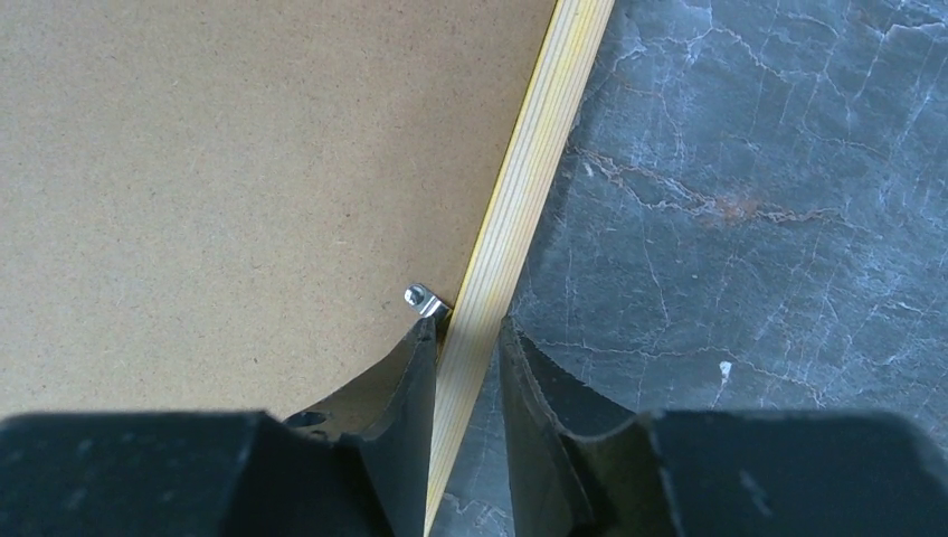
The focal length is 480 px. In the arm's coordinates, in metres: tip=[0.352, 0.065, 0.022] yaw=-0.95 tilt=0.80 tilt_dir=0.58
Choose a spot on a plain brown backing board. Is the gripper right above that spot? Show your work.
Plain brown backing board: pixel (255, 145)
Spot straight below the gripper: (467, 321)
Offset right in the picture ≈ -0.068 m
Offset up in the picture ≈ 0.056 m
Picture right, in the arm's axes = (cos(yaw), sin(yaw)) = (cos(-0.95), sin(-0.95)) = (0.582, -0.813)
Picture up, in the arm's axes = (-sin(yaw), cos(yaw)) = (0.813, 0.582)
Move = offset right × picture right + offset up × picture up = -0.068 × (0.582, -0.813) + 0.056 × (0.813, 0.582) = (0.006, 0.088) m
Target = tip + move = (0.352, 0.065) + (0.006, 0.088) = (0.358, 0.153) m
Distance to move = √(0.006² + 0.088²) = 0.088 m
Lined up (within 0.02 m)? 0.088 ≥ 0.02, so no
